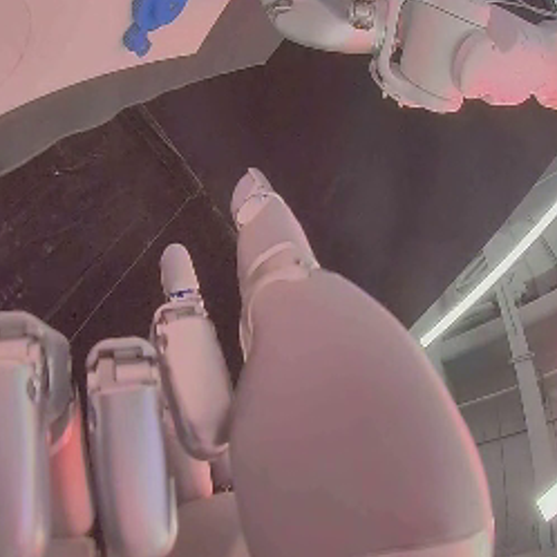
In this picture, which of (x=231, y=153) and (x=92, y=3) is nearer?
(x=92, y=3)

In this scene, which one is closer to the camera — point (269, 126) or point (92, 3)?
point (92, 3)

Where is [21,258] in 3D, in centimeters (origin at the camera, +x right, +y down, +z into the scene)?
(-59.7, -5.1, 54.6)

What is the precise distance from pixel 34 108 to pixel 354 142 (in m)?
1.005

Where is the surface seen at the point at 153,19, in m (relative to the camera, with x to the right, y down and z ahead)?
(-0.108, -0.188, 0.219)

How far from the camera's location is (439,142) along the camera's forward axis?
105.9cm

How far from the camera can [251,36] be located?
531mm

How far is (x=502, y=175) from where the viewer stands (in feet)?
3.707

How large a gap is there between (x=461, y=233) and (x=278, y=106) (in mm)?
911

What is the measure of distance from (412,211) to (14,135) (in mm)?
1250

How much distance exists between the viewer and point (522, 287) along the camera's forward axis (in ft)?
8.324

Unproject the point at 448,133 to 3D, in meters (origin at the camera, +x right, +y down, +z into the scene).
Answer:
(0.670, -0.468, 1.046)

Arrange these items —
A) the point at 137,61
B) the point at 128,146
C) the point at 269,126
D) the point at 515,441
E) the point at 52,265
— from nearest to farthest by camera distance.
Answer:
the point at 137,61
the point at 52,265
the point at 128,146
the point at 269,126
the point at 515,441

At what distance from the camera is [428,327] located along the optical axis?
7.866 ft

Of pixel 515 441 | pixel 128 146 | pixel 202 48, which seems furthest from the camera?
pixel 515 441

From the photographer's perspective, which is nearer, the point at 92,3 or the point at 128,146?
the point at 92,3

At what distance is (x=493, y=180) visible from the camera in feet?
3.726

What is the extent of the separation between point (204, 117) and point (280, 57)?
0.291 metres

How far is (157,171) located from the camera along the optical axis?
0.852 m

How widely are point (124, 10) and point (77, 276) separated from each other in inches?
24.76

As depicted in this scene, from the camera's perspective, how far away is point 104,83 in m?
0.260

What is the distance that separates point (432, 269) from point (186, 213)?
3.480ft

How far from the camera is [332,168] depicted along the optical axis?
1.066m
